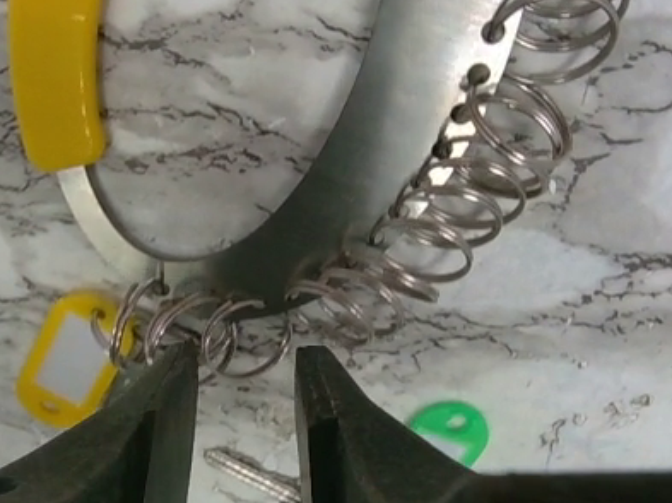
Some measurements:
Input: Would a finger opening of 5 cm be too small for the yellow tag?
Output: Nope
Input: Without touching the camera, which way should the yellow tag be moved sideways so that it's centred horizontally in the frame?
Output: Right
